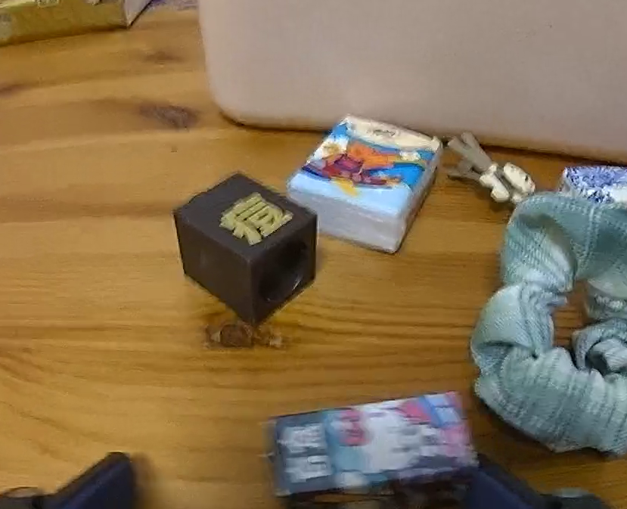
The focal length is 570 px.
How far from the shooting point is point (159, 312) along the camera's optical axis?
19.9cm

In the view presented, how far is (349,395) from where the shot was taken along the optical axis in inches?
6.92

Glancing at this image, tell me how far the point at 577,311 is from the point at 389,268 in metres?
0.078

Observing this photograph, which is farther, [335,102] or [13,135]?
[13,135]

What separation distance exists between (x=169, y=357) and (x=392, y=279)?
0.088m

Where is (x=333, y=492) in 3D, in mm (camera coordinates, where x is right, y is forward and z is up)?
(5, 132, -59)

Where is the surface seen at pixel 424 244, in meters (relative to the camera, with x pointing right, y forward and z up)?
(0.046, 0.230, 0.005)

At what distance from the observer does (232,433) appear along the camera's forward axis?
0.537 ft

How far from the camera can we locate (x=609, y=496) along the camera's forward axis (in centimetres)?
14.7

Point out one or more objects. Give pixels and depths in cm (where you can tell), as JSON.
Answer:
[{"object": "small beige hair clip", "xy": [490, 170], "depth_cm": 24.5}, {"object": "green scrunchie", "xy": [574, 326]}, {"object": "small cartoon-printed box", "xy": [369, 457], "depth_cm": 13.6}, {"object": "colourful tissue pack", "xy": [365, 182], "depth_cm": 22.1}, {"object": "beige bin", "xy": [457, 14], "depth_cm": 22.5}, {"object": "gold character", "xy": [256, 215], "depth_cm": 18.9}]

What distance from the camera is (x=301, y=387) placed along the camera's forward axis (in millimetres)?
177

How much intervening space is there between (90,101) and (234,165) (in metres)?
0.126

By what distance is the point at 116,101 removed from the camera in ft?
1.053

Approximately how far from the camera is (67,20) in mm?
410

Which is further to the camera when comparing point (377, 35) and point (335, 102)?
point (335, 102)

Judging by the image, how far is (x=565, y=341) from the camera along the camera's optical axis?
193mm

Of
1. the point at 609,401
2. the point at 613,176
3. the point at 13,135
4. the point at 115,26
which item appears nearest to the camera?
the point at 609,401

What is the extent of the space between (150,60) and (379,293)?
10.10 inches
